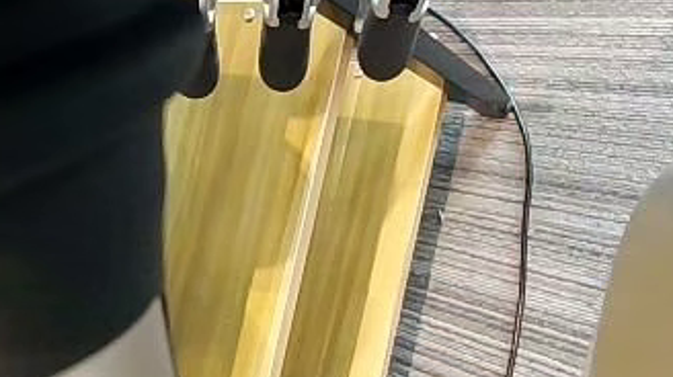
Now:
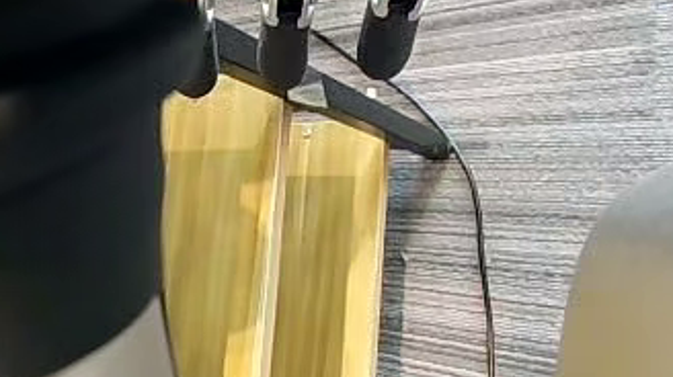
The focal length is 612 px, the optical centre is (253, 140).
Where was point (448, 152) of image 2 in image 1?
[507, 111]
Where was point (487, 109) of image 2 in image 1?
[557, 70]
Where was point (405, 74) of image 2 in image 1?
[470, 23]
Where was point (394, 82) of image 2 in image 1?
[458, 31]
